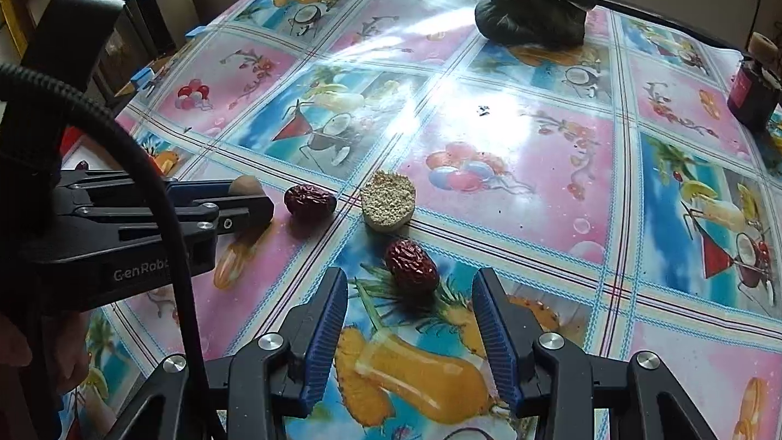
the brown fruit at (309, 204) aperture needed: 21 millimetres.
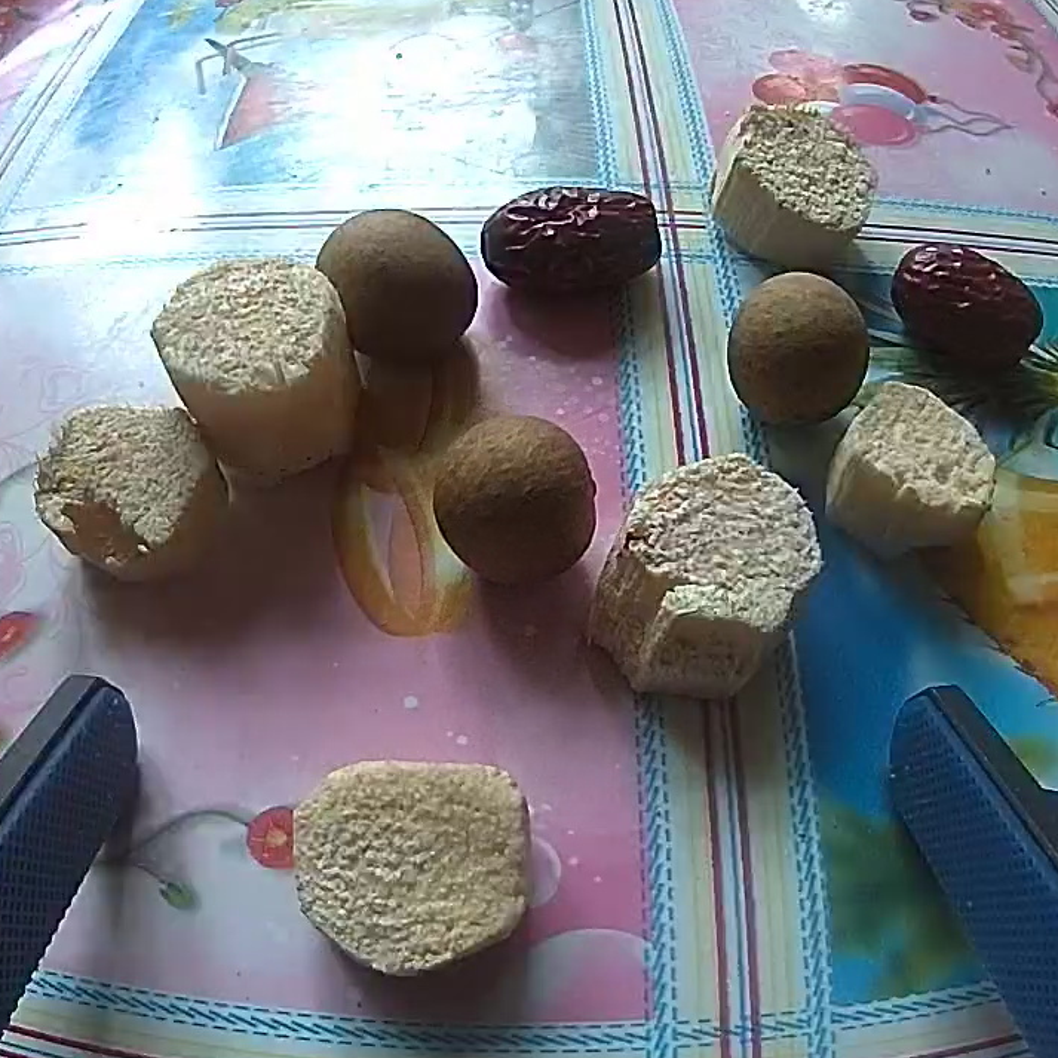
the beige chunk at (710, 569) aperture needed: 23 millimetres.
